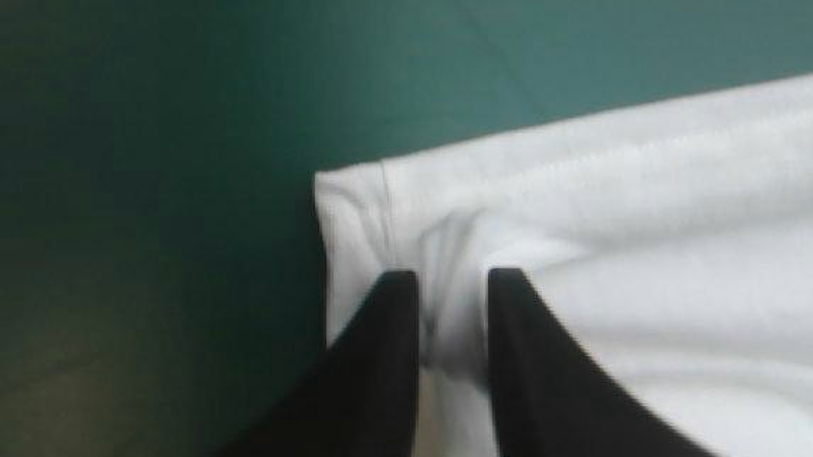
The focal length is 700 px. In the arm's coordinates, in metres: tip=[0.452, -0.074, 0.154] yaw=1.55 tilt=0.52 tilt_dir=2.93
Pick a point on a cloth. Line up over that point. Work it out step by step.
Cloth: pixel (714, 240)
Where the gripper would land: (424, 287)
Gap right in the image ≈ 0.070 m
Gap up in the image ≈ 0.011 m
Image right, in the arm's axes = (cos(yaw), sin(yaw)) = (cos(1.55), sin(1.55)) = (0.021, 1.000)
Image up, in the arm's axes = (-sin(yaw), cos(yaw)) = (-1.000, 0.021)
Move = gap right * image right + gap up * image up = 0.070 * (0.021, 1.000) + 0.011 * (-1.000, 0.021) = (-0.010, 0.070) m
New position = tip + move = (0.452, -0.074) + (-0.010, 0.070) = (0.442, -0.004) m
Length of the move = sqrt((-0.010)^2 + 0.070^2) = 0.071 m
Lined up already (within 0.02 m)? 0.071 >= 0.02, so no
